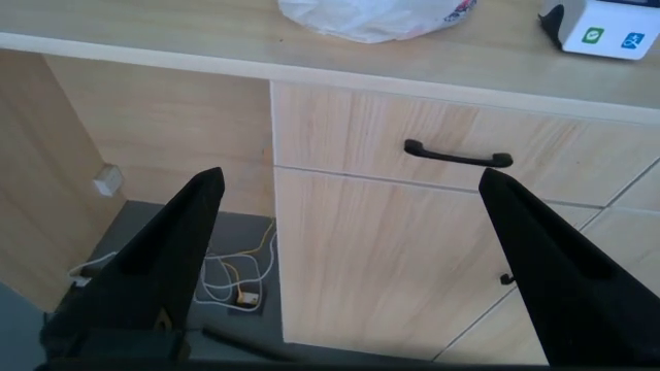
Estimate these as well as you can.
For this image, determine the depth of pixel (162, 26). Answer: 39.3 centimeters
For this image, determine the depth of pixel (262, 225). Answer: 134.1 centimeters
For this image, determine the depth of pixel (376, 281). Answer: 68.6 centimeters
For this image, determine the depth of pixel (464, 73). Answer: 36.9 centimeters
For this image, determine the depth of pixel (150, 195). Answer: 135.0 centimeters
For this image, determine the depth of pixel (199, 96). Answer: 97.8 centimeters
